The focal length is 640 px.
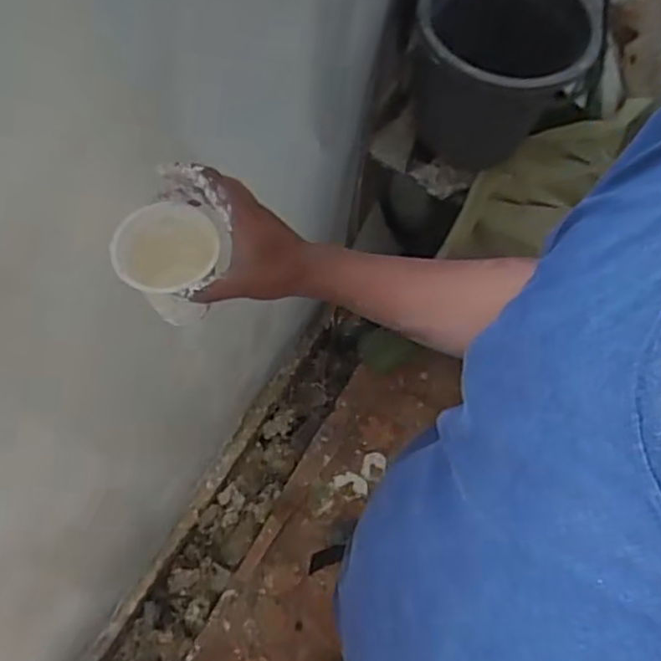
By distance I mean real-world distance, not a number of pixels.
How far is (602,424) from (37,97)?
832mm

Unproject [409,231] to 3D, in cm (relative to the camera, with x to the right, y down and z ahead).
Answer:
(20.2, -25.4, 165.3)

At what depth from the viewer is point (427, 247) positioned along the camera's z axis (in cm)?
167.4

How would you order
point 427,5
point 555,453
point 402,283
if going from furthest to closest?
point 427,5 → point 402,283 → point 555,453

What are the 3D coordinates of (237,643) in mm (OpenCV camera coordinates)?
(-206, 692, 1396)

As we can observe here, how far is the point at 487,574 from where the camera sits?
26.2 centimetres

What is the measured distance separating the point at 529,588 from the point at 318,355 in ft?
5.069

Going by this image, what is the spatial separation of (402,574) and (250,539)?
1272 mm

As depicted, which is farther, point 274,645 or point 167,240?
point 274,645

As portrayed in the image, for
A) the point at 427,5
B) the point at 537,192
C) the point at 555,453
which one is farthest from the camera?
the point at 537,192

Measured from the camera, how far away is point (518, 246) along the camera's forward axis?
4.111 ft

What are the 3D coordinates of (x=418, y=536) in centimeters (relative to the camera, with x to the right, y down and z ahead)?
(4.9, 11.4, 35.2)

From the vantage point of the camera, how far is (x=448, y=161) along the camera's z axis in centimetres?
128.3

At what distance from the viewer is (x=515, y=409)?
0.287 m

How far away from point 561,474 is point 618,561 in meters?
0.045

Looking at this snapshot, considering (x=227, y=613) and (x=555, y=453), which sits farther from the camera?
(x=227, y=613)

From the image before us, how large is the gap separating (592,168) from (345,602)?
1029 millimetres

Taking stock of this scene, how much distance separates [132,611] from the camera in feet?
4.863

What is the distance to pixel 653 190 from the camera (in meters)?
0.279

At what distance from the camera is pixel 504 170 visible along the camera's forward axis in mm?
1231

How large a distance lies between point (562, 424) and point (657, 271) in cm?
6.8

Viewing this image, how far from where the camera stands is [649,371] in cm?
21.7

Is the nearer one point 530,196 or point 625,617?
point 625,617
